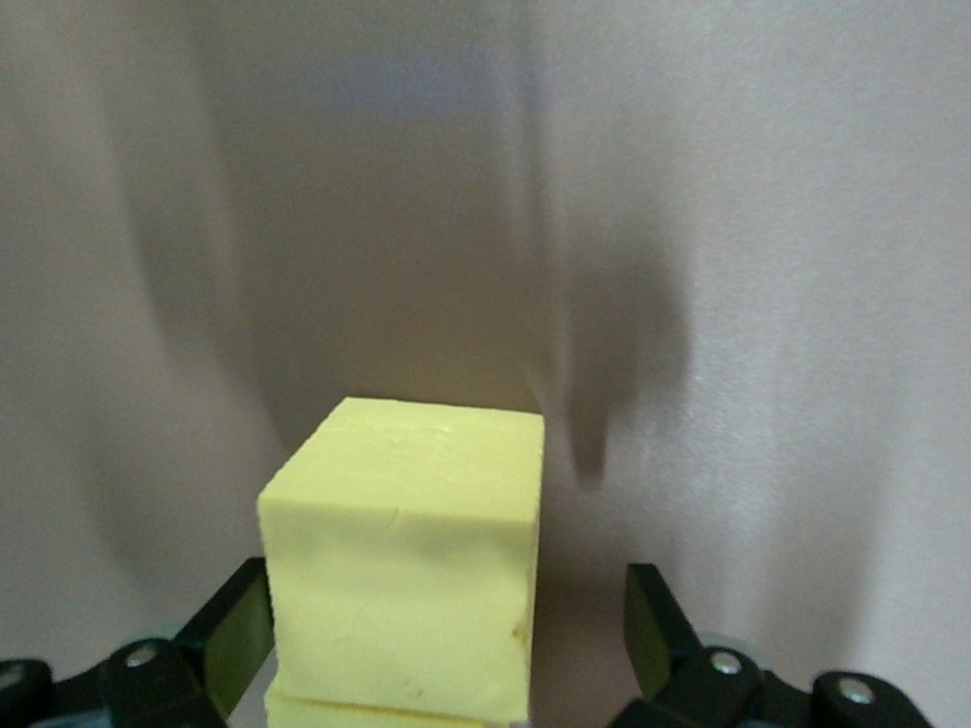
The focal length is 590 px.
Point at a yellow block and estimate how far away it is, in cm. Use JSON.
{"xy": [399, 522], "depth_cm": 12.4}
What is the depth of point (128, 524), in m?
0.213
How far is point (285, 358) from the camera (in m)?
0.181
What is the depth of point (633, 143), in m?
0.147
